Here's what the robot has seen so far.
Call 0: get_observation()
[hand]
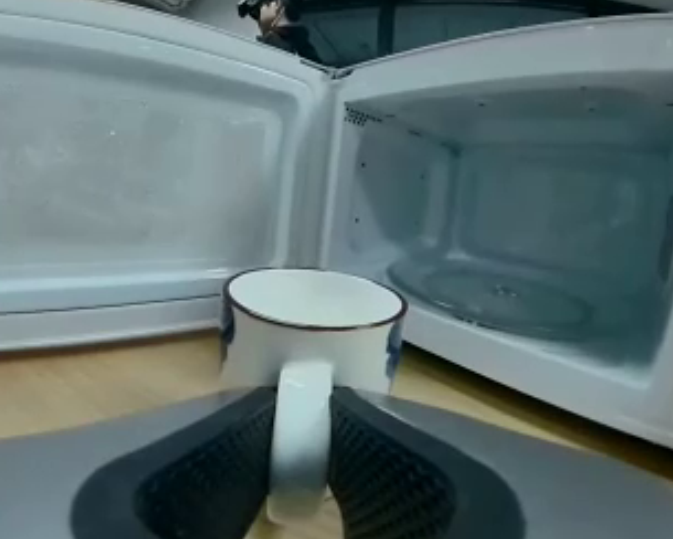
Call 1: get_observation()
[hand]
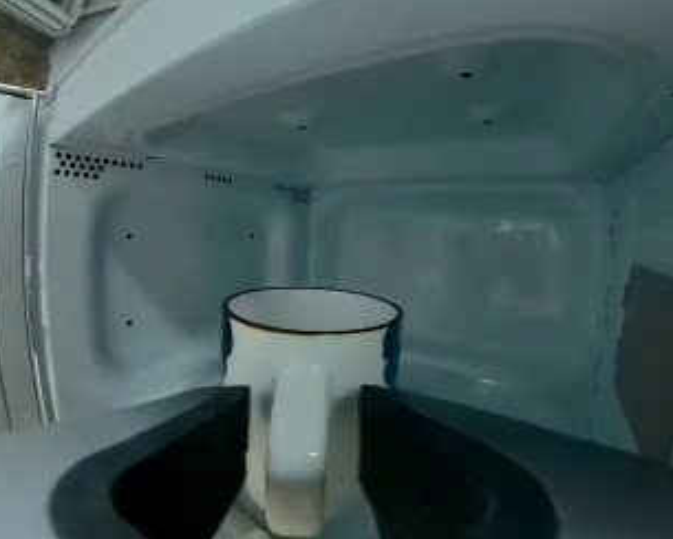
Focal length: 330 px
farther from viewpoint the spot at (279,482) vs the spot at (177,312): spot at (177,312)
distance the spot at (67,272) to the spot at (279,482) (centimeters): 17
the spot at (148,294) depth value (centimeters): 23
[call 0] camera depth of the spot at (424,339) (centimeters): 26
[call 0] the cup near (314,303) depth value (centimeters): 15
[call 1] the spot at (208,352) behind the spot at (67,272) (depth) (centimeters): 11
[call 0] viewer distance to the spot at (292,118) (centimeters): 28
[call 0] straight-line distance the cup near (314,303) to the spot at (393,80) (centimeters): 22
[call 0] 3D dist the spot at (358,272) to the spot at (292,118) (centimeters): 17
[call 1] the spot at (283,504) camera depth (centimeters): 9
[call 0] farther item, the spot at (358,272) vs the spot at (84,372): spot at (358,272)
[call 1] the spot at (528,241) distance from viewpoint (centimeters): 27
